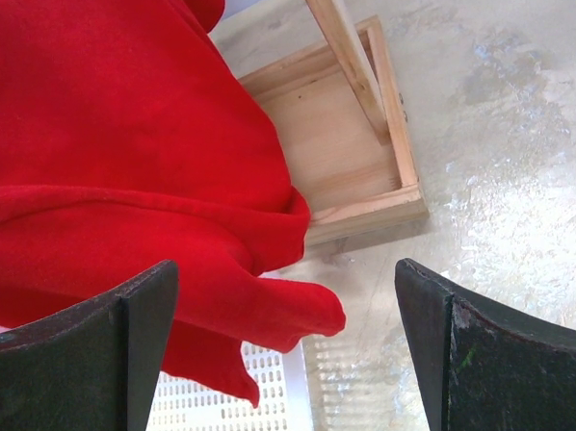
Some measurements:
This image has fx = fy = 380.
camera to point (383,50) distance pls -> Approximately 41.1 cm.
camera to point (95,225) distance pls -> Approximately 15.0 cm.
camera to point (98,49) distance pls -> Approximately 23.4 cm.
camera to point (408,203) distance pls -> Approximately 35.1 cm.
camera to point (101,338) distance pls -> Approximately 8.8 cm.
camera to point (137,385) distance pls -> Approximately 10.7 cm.
